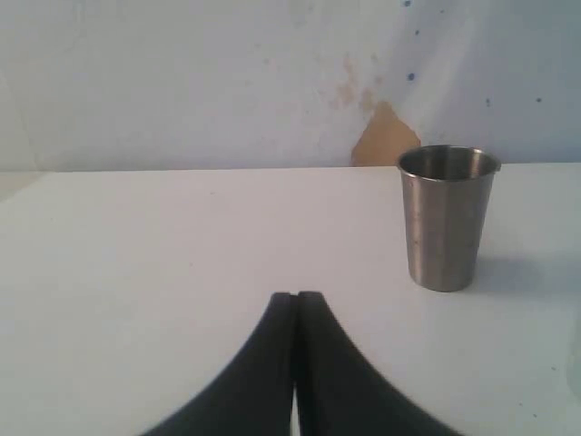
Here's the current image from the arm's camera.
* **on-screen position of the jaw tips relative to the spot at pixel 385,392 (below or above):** Above.
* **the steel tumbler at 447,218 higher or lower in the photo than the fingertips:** Higher.
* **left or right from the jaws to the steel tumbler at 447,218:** Right.
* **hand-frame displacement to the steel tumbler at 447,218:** Right 5.3 inches, then down 3.2 inches, then forward 10.1 inches.
